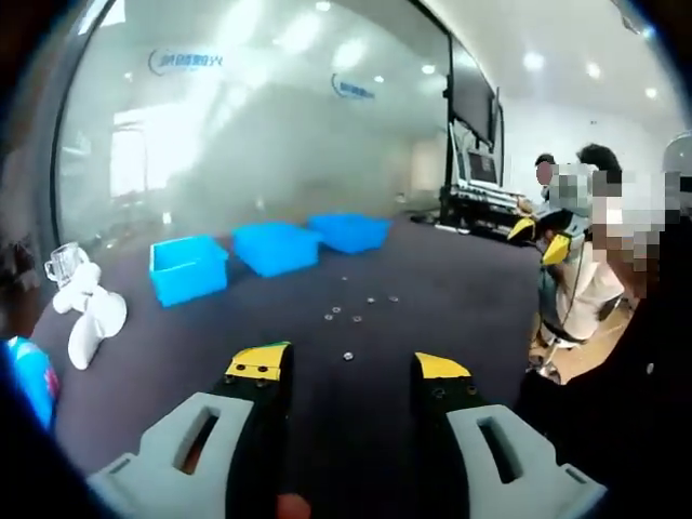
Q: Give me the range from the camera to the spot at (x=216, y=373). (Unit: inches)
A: 6.1
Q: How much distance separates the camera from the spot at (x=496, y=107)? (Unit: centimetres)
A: 101.8
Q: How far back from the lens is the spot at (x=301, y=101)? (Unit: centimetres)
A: 62.4
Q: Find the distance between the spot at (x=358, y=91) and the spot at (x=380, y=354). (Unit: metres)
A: 0.928
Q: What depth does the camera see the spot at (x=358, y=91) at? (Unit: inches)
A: 29.9
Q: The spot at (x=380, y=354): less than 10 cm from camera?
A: no
